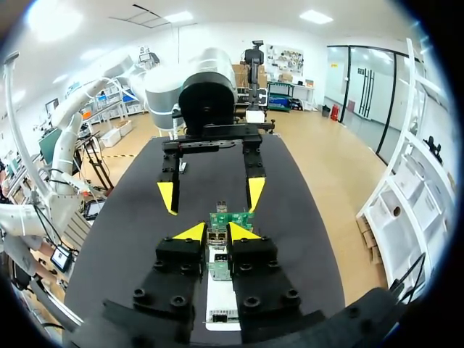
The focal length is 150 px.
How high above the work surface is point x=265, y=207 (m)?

0.000m

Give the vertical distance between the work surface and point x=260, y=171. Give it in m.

0.220m

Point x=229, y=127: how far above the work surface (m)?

0.250m

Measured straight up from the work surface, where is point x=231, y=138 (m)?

0.239m

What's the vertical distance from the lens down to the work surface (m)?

0.329m

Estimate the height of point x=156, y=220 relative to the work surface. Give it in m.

0.000m

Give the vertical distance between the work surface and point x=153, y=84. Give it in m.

0.314m

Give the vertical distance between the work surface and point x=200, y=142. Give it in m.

0.235m

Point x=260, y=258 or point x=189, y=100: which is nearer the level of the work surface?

Point x=260, y=258

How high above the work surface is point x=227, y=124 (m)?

0.254m

